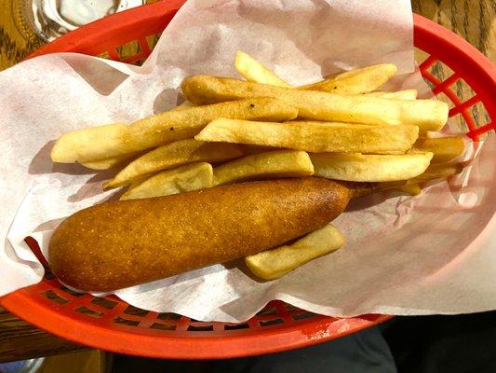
The segment joining the corn dog at (188, 230) and the golden french fry at (323, 103) has a length of 3.2 inches.
The estimated width of the golden french fry at (323, 103) is 0.5 inches.
The span of the golden french fry at (323, 103) along its longest direction is 4.6 inches.
The distance from the camera to the corn dog is 13.9 inches.
From the viewpoint of this photo, the golden french fry at (323, 103) is 14.2 inches away.
